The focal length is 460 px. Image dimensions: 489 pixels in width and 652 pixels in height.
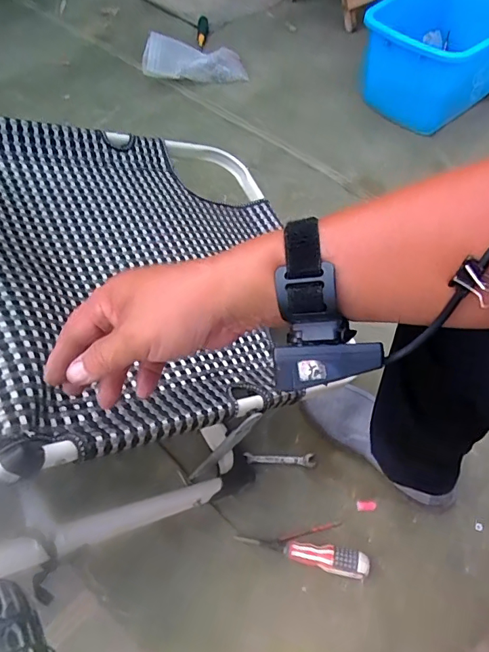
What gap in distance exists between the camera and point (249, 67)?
1303 mm

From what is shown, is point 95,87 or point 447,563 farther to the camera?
point 95,87

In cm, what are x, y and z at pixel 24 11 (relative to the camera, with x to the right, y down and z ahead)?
(-70.8, -100.8, 147.3)

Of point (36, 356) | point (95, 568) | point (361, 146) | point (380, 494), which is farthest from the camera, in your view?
point (361, 146)

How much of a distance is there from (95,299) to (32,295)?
0.236 meters

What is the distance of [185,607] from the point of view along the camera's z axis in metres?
0.630

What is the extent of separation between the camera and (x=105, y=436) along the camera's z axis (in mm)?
438

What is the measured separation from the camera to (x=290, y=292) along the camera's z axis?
0.889 ft

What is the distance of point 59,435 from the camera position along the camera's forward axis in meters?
0.416

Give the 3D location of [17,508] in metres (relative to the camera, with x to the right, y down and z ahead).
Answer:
(-0.203, 0.163, 0.410)

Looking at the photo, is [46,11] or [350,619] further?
[46,11]

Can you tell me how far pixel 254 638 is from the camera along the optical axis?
60.6cm

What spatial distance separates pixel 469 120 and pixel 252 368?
1012 millimetres

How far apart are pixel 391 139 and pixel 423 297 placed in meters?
0.967

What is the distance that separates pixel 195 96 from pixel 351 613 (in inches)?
45.92

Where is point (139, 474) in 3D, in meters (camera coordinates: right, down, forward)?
(-0.168, 0.239, 0.738)

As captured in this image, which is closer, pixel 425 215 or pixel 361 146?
pixel 425 215

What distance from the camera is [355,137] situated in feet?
3.546

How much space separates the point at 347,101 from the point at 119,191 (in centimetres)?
73.0

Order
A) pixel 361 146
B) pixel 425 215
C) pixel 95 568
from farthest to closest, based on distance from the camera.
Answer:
pixel 361 146 > pixel 95 568 > pixel 425 215

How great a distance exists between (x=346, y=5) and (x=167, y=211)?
1.064m

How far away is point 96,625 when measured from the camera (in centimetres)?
61.6

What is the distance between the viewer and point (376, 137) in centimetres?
109.3
